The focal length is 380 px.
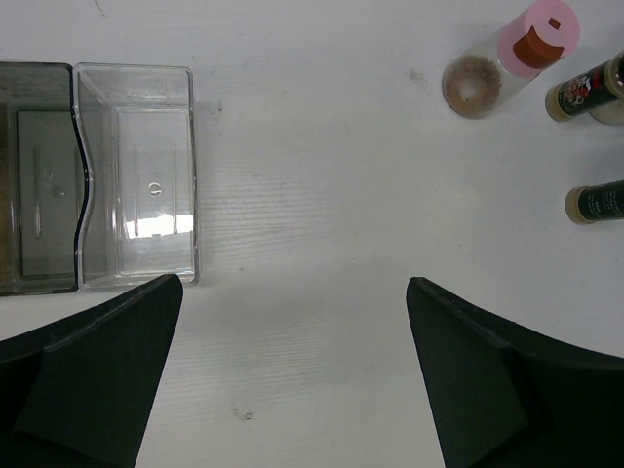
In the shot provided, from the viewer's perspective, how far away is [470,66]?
0.342 metres

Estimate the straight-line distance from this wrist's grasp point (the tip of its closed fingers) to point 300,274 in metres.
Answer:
0.197

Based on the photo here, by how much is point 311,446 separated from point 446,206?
25.7 cm

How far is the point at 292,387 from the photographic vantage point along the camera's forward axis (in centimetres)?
34.0

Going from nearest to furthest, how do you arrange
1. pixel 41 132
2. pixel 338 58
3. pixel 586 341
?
pixel 41 132 → pixel 338 58 → pixel 586 341

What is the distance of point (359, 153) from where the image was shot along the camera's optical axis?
0.359 m

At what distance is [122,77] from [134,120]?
0.053m

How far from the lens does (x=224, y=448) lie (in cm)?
32.9

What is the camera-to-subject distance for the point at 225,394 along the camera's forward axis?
1.087 feet

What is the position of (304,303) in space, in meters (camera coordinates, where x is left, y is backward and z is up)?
(0.003, -0.345, -0.057)

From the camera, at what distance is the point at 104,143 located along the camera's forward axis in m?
0.322

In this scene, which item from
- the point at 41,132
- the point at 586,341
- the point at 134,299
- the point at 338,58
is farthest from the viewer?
the point at 586,341

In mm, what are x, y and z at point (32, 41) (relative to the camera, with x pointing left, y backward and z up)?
(232, -318, 168)

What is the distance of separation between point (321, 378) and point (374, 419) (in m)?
0.065

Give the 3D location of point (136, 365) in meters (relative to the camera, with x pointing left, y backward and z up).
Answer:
(0.052, -0.113, -0.037)

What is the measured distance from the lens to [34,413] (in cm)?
7.3

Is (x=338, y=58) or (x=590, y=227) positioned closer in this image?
(x=338, y=58)

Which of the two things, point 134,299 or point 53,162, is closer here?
point 134,299

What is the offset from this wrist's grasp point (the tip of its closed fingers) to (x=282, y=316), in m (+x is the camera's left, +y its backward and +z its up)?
(0.018, -0.192, -0.051)

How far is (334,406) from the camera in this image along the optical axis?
1.134 ft

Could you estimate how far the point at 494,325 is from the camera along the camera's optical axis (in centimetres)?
9.3

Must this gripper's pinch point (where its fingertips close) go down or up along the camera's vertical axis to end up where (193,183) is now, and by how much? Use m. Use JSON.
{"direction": "up", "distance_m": 0.064}

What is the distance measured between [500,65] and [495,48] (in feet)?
0.047

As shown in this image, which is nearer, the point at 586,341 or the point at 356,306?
the point at 356,306

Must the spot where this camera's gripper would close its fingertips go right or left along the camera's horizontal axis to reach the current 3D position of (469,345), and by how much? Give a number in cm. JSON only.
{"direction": "right", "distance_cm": 4.4}

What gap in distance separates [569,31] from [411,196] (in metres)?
0.170

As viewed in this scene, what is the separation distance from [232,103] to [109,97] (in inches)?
3.96
